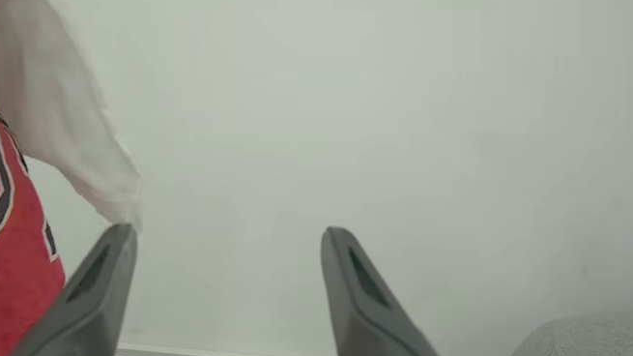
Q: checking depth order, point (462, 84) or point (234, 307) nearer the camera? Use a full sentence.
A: Depth-wise, of point (462, 84) and point (234, 307), the nearer is point (462, 84).
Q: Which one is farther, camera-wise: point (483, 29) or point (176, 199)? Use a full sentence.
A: Seen from the camera, of point (483, 29) and point (176, 199) the further one is point (176, 199).
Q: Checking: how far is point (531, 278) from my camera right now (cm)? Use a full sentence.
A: Relative to the camera, point (531, 278) sits at a depth of 69.3 cm.
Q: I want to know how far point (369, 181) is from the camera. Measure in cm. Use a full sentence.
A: Point (369, 181) is at a depth of 66.9 cm.
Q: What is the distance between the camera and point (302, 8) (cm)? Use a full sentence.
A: The distance from the camera to point (302, 8) is 60.8 cm.
